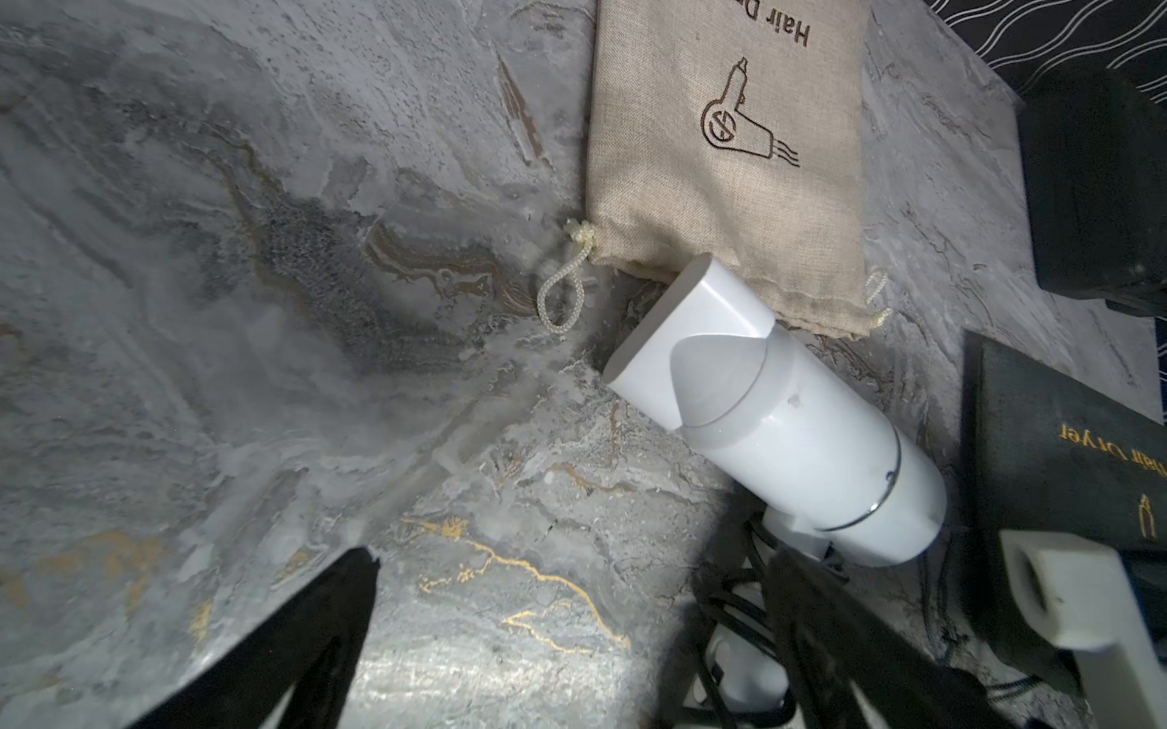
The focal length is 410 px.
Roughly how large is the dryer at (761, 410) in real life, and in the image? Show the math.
True size ≈ 15.8 cm
Edge pixels: (649, 311), (921, 552)
Size in pixels = √((921 - 649)² + (552 - 311)²) = 363 px
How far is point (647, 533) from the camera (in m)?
0.200
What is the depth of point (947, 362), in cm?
32.2
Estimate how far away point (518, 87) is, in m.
0.202
